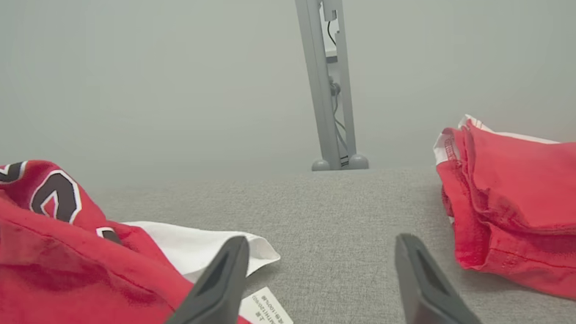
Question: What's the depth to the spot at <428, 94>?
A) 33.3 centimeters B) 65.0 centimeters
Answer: B

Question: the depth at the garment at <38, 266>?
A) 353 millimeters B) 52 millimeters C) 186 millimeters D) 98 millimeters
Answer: C

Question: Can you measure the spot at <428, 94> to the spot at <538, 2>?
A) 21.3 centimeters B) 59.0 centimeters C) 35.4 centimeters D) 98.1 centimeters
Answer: A

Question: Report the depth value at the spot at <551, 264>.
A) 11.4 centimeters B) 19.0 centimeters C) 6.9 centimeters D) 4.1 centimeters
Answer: B

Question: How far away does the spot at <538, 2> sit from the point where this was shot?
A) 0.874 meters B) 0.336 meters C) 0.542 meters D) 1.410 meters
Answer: C

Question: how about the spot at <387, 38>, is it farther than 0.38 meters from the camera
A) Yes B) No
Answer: A

